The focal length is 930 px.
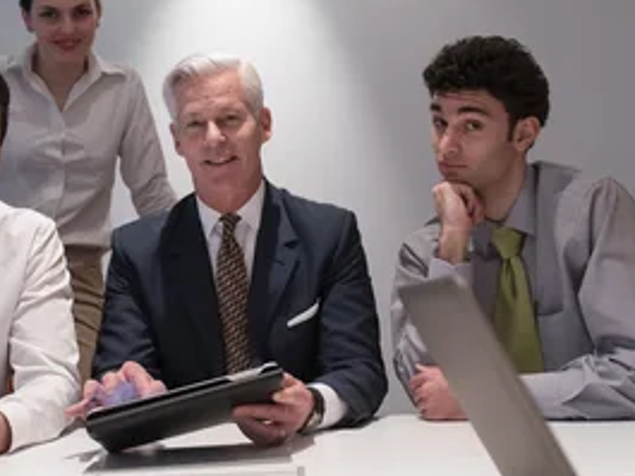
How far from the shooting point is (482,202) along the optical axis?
7.41ft

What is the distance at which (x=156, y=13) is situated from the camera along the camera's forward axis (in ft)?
13.2

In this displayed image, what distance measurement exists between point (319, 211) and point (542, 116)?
0.62 meters

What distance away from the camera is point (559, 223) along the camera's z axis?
6.65ft

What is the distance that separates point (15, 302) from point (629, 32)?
305cm

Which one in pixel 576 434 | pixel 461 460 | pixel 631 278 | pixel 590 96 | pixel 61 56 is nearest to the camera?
pixel 461 460

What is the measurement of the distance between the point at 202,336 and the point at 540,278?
75 cm

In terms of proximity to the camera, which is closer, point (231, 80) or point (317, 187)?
point (231, 80)

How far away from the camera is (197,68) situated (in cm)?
209

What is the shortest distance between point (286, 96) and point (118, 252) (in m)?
2.05

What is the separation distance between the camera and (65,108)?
9.99 feet

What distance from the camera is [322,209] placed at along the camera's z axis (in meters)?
2.15

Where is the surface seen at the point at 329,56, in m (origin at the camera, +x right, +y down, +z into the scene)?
(0.05, -0.80, 4.02)

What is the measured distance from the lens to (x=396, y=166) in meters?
4.00

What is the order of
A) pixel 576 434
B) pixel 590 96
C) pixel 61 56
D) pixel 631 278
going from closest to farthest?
pixel 576 434 → pixel 631 278 → pixel 61 56 → pixel 590 96

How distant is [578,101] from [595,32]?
32cm

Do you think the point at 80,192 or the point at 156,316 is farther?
the point at 80,192

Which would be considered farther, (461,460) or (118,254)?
(118,254)

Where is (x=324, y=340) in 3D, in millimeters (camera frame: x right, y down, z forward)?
(16, 220, 2007)

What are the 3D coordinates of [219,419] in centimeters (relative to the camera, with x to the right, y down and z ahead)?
(-15, 28, 146)

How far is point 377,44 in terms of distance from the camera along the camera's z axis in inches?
158

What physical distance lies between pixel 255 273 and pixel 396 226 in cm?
204

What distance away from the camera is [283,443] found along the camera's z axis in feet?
5.00
